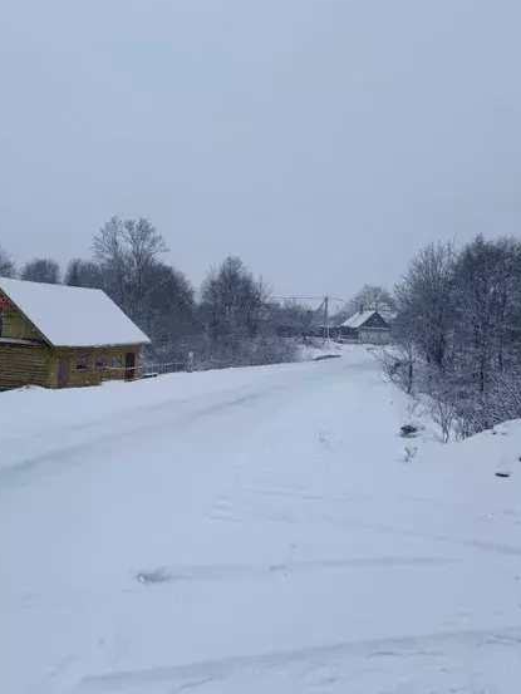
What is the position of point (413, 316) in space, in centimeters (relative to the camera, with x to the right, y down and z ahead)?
(738, -142, 2553)

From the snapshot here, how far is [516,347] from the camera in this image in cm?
2062

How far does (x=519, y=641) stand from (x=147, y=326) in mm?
48388

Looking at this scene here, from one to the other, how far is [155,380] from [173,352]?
2829cm

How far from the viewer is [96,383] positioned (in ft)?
92.0

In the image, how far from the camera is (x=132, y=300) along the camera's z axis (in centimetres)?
5153

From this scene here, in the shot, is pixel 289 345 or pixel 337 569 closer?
pixel 337 569

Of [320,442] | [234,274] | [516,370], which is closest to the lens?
[320,442]

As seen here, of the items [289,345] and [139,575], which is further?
[289,345]

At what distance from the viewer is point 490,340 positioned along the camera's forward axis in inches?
809

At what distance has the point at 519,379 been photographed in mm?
11618

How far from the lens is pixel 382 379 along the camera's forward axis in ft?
85.1

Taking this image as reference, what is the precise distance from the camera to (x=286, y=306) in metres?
78.6

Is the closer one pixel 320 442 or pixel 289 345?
pixel 320 442

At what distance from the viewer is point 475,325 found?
2149 centimetres

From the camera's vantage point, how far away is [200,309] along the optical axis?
5839 cm

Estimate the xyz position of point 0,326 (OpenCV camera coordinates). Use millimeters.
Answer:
(-12899, -945, 26783)

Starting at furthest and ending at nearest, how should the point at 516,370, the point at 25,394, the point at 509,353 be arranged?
the point at 509,353, the point at 516,370, the point at 25,394

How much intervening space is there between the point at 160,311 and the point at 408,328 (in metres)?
34.1

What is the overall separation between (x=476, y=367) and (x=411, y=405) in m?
5.76

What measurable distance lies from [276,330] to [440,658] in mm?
56841

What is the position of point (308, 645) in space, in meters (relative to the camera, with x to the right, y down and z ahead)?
(0.34, 2.12, 3.58)

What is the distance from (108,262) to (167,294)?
7536 mm
